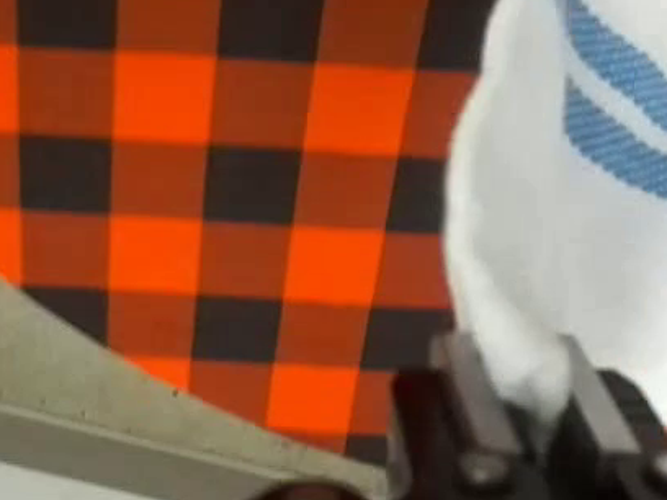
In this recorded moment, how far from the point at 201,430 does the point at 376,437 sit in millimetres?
1088

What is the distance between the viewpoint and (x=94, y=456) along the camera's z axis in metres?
1.629

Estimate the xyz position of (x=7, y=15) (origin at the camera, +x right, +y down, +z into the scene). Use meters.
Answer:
(-0.132, -0.094, 0.480)

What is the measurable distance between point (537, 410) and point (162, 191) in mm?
389

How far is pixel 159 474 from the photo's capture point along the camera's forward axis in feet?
5.354

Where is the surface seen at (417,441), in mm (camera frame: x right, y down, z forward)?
(10, 24, 150)

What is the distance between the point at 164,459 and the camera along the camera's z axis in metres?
1.657

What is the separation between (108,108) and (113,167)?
0.028 metres

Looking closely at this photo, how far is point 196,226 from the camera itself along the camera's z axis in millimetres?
537

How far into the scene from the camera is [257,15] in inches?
18.89

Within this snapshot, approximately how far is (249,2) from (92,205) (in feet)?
0.397

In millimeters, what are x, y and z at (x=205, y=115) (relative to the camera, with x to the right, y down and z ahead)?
(-54, -57, 505)

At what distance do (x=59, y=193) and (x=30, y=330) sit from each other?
1092 millimetres

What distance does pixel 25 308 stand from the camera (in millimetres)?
1554

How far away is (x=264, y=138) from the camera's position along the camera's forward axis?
1.678 ft

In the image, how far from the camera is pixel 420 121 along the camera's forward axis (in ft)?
1.665

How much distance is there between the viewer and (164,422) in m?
1.651
